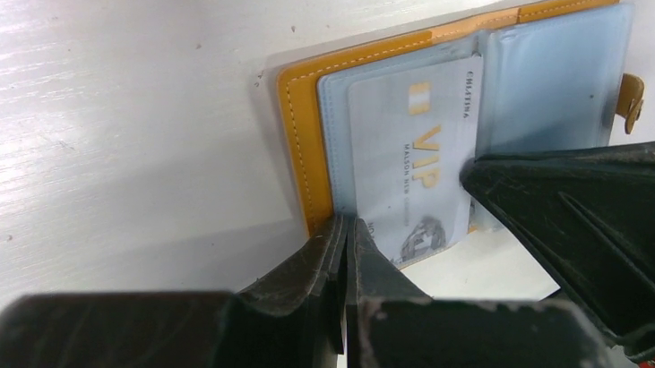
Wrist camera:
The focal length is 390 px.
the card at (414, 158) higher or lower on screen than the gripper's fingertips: Higher
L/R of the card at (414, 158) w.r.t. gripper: Right
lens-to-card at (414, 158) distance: 6 inches
